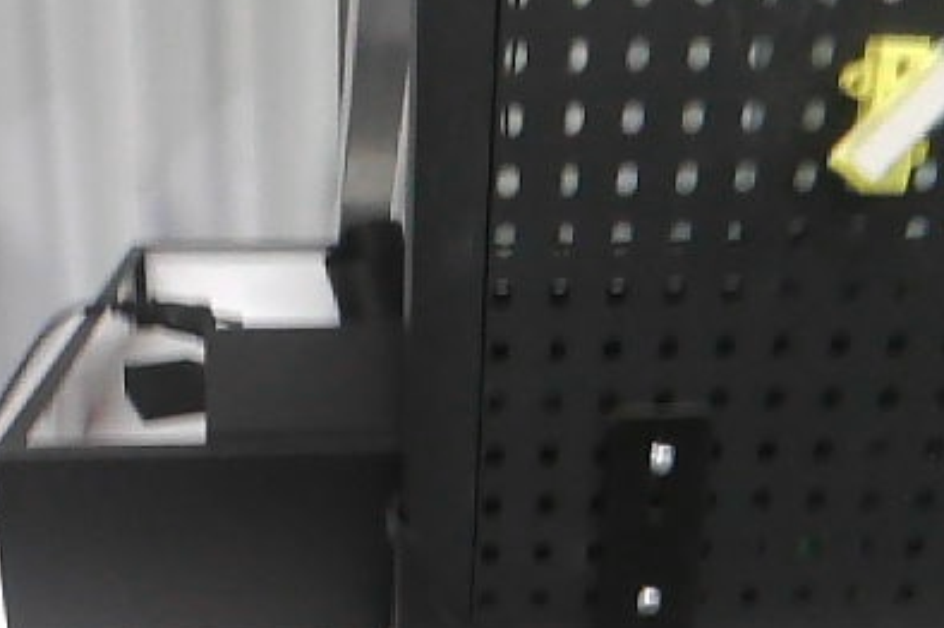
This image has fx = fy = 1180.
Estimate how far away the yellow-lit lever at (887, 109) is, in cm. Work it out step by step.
Actual size ~ 4.3 cm
Opposite edges: (844, 178), (933, 39)
Size in pixels = sqrt((933 - 844)**2 + (178 - 39)**2) = 165 px
Distance from the camera = focal length * actual size / size in pixels = 1180 * 4.3 / 165 = 30.8 cm
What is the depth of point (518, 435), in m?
0.340
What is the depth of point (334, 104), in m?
1.021
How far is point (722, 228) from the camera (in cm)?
32.2
